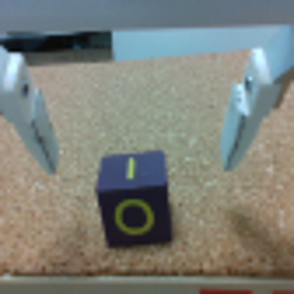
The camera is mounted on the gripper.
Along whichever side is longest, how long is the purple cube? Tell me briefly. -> The estimated length of the purple cube is 0.045 m.
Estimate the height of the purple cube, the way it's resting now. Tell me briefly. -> The purple cube stands 0.036 m high.
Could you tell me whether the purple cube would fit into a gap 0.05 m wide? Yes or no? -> Yes
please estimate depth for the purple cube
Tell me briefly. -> The purple cube appears at a camera distance of 0.174 m.
